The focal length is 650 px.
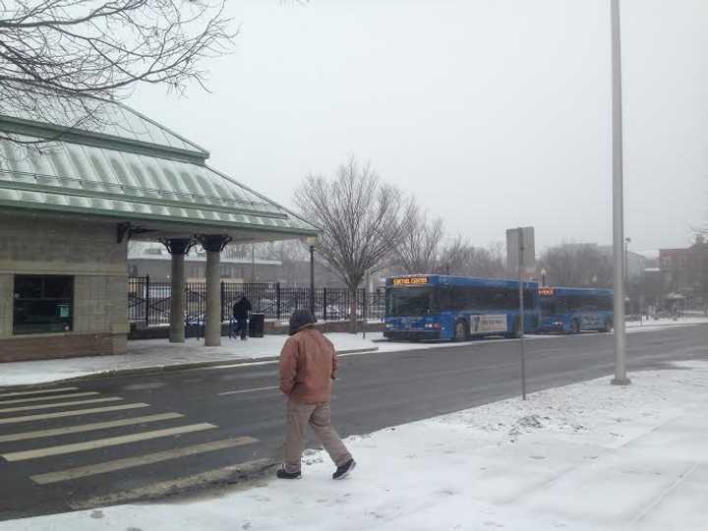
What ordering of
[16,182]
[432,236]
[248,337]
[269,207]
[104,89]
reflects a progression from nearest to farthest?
[104,89]
[16,182]
[269,207]
[248,337]
[432,236]

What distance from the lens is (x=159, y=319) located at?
92.2 feet

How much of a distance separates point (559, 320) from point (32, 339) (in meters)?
30.8

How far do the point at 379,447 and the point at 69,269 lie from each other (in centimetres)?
1361

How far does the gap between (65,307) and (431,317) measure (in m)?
15.5

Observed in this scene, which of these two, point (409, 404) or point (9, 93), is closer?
point (9, 93)

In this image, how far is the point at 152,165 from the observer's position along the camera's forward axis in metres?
20.6

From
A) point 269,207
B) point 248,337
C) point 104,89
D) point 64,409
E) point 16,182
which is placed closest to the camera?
point 104,89

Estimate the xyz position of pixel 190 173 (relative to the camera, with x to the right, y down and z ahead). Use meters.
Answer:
(-5.39, -3.03, 21.47)

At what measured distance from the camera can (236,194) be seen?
21.7 metres

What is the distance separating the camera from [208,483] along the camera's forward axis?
656 centimetres

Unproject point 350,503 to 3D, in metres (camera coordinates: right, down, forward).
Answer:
(-0.03, 2.09, 5.72)

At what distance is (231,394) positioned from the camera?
12.7 meters

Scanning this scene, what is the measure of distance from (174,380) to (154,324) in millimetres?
12903

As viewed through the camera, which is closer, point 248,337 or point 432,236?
point 248,337

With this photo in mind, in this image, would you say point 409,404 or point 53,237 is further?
point 53,237

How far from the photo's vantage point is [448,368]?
59.0ft

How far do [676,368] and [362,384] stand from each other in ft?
28.9

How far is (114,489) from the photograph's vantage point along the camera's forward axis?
20.9 ft

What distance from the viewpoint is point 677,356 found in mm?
21906

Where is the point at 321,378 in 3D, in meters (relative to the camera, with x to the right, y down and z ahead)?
(-0.33, 1.11, 6.44)

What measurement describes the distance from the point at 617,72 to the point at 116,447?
1169 cm

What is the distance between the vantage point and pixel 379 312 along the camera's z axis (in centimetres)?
4028
